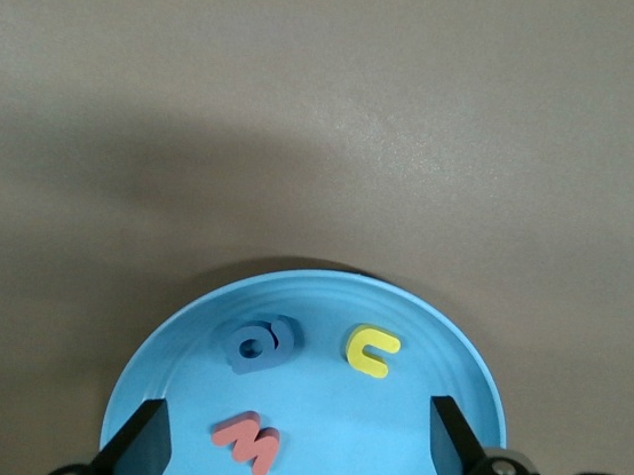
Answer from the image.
How far is the spot at pixel column 324, row 60 from where the picture was taken (mm)?
Answer:
Estimated at 202 mm.
Please determine how far apart the spot at pixel column 403, row 412 and the spot at pixel column 26, row 411 are. (Unit: mm)
Answer:
Just about 194 mm.
How far is the spot at pixel column 410, row 108 from me, looking through this camera (mm)?
Answer:
It's about 207 mm away.
How far into the scene is the spot at pixel column 216, row 239, counting from the camera (mm)?
Answer:
The spot at pixel column 216, row 239 sits about 215 mm away.
Tell me the distance from the camera to the spot at pixel column 403, row 412. (Unit: mm)
Answer:
The depth is 230 mm.
More than 100 mm between the camera and the spot at pixel column 535, row 321? True or false?
Answer:
True.
What's the z-distance of the spot at pixel column 26, row 411 from the camera (mm)?
Answer:
The camera is 228 mm from the spot at pixel column 26, row 411.
